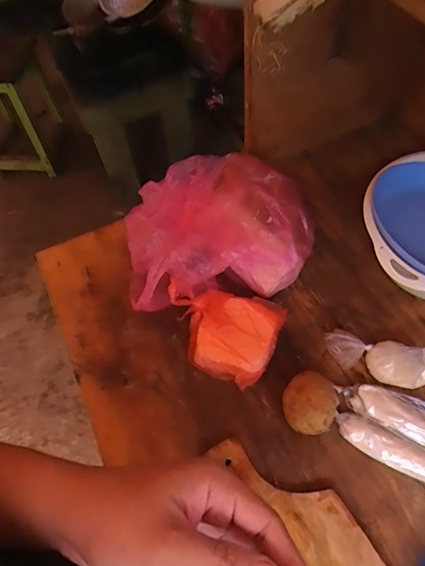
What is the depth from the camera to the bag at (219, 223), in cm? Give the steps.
Opposite edges: (126, 232), (313, 232)
Real size parallel to the image plane ≈ 28.8 cm
Size in the image = 313 - 126 = 187 px
Focal length ≈ 420 px
Distance from the camera = focal length * real size / size in the image = 420 * 28.8 / 187 = 64.7 cm
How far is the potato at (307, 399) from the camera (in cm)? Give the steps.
Opposite edges: (310, 371), (310, 435)
Real size parallel to the image plane ≈ 8.0 cm
Size in the image = 435 - 371 = 64 px
Distance from the camera = focal length * real size / size in the image = 420 * 8.0 / 64 = 52.5 cm
